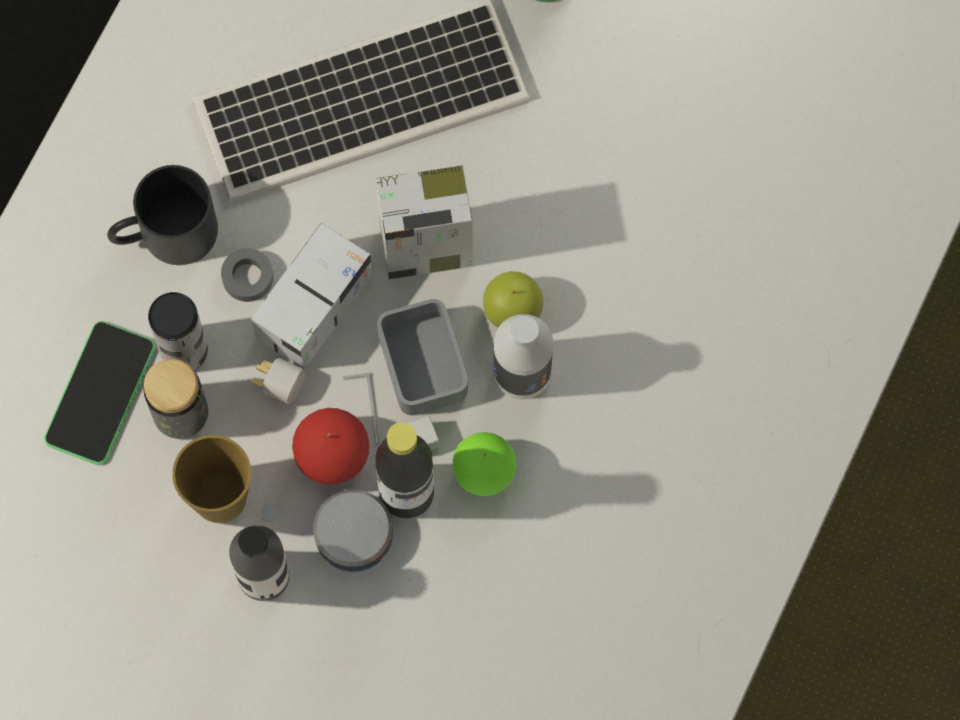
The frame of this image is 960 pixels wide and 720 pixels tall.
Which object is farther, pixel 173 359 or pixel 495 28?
pixel 495 28

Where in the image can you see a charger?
[280, 379]

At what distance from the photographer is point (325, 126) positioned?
132.50 inches

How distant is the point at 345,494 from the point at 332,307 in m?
0.203

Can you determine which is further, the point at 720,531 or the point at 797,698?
the point at 797,698

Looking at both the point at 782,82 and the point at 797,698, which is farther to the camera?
the point at 797,698

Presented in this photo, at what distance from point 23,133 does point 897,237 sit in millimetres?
1116

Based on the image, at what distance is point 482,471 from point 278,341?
0.266 metres

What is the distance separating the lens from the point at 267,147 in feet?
11.018

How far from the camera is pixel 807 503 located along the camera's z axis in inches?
128.36

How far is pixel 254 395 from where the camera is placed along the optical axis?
129.68 inches

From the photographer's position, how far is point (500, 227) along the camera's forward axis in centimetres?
335.0

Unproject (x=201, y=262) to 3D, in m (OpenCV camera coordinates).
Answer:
(-0.310, -0.109, 3.338)

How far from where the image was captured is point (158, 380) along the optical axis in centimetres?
317.8

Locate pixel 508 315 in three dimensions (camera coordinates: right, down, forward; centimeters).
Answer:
(3.1, -4.8, 326.5)

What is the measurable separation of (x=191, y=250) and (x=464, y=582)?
1.554 feet

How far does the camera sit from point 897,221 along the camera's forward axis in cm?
335.3

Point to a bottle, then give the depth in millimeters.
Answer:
(259, 563), 3099 millimeters

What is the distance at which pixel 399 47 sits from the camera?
11.131 ft
